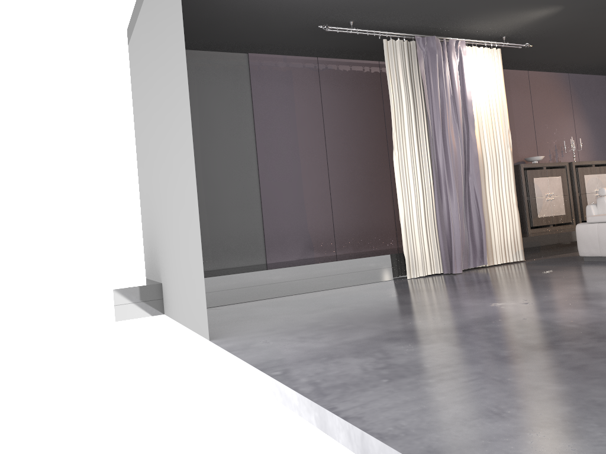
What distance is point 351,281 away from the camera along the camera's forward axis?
591 centimetres

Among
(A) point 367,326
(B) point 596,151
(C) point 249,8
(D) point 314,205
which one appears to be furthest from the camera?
(B) point 596,151

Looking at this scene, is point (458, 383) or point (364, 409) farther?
point (458, 383)

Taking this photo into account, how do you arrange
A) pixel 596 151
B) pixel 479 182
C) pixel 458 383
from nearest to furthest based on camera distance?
pixel 458 383
pixel 479 182
pixel 596 151

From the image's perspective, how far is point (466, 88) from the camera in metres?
6.49

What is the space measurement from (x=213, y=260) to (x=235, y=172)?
43.7 inches

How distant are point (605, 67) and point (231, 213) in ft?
23.4

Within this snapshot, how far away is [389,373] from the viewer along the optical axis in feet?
7.85

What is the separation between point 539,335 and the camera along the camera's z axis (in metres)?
2.85

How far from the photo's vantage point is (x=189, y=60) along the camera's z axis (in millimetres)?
6401

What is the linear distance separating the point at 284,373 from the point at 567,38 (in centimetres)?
685

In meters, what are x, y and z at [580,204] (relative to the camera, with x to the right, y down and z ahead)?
(4.53, 0.05, 8.56)

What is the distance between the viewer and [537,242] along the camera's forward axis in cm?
720

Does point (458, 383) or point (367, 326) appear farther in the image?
point (367, 326)

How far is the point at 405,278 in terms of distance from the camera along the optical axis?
621cm

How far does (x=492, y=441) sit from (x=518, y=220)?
577 centimetres

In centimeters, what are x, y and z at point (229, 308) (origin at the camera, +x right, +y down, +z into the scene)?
(-70, 103, 500)

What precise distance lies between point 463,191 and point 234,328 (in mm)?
3725

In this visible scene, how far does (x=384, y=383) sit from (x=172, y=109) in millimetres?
2781

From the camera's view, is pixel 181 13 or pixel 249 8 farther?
pixel 249 8

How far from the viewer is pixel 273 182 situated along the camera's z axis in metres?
6.70

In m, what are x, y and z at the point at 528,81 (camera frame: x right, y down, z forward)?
(3.79, -2.01, 8.83)

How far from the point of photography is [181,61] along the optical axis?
12.4 feet
